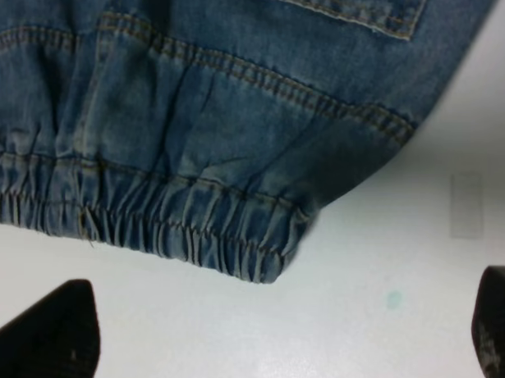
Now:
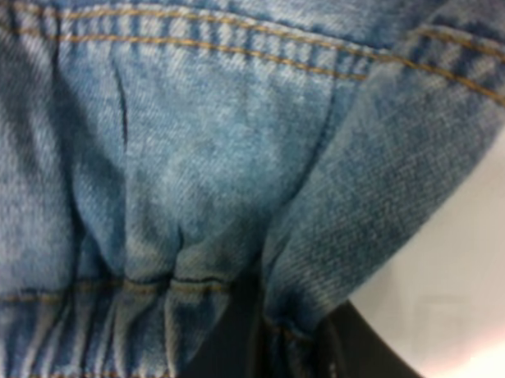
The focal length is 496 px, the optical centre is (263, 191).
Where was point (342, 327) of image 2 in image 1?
on the gripper
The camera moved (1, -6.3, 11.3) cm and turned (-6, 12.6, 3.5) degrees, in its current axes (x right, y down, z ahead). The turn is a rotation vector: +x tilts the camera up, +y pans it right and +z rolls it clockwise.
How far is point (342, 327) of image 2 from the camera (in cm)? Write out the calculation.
Same point in image 1: it moves with the camera, so can't triangulate
Depth by eye: about 9.3 cm
